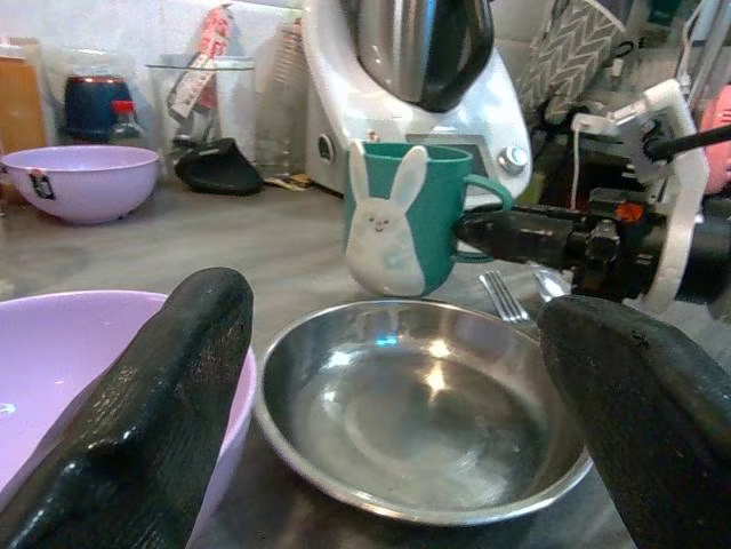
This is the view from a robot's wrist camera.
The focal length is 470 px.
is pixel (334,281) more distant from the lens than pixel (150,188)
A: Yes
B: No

B

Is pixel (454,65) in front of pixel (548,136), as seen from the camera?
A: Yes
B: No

A

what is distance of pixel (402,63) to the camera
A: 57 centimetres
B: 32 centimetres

A

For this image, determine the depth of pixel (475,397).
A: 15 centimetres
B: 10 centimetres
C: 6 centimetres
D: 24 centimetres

D

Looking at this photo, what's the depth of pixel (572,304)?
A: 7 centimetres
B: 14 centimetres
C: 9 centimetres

C

